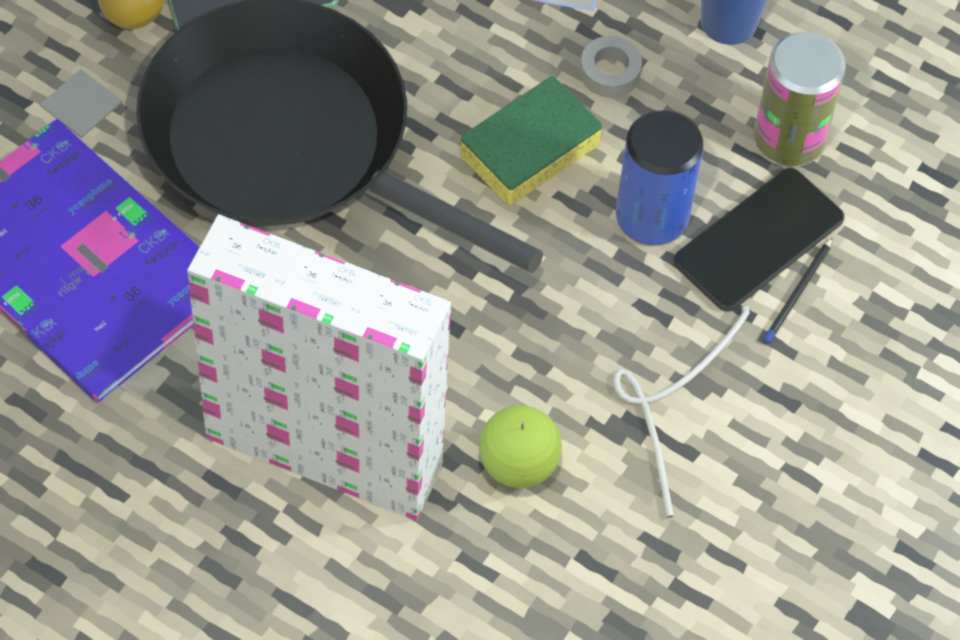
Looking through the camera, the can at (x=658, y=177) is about 228 cm away.
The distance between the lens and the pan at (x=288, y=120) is 243 cm.
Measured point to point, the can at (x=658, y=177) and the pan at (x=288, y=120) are 36 cm apart.
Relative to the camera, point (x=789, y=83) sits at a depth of 233 cm.
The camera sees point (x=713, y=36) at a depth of 249 cm.
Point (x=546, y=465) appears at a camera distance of 222 cm.
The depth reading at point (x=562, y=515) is 225 cm.
